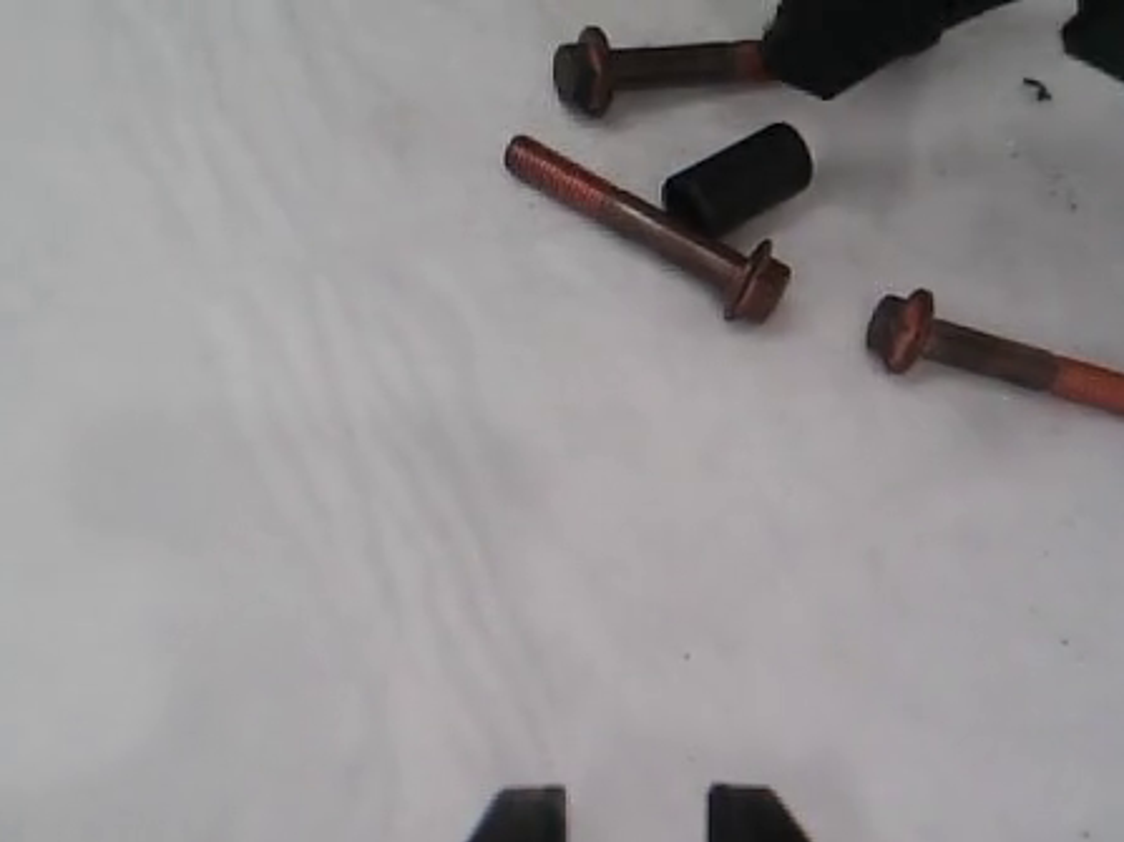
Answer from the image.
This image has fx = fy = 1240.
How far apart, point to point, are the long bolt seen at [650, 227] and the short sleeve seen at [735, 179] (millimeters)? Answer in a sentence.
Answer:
The long bolt seen at [650, 227] and the short sleeve seen at [735, 179] are 23 millimeters apart.
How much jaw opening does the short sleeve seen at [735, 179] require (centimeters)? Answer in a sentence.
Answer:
The real width of the short sleeve seen at [735, 179] is roughly 1.8 centimeters.
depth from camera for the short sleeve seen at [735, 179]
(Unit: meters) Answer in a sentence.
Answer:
Looking through the camera, the short sleeve seen at [735, 179] is about 0.289 meters away.
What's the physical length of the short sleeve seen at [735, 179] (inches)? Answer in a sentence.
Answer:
The longest visible dimension of the short sleeve seen at [735, 179] is 1.4 inches.
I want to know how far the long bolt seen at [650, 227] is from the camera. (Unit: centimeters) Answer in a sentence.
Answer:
The camera is separated from the long bolt seen at [650, 227] by 28.6 centimeters.
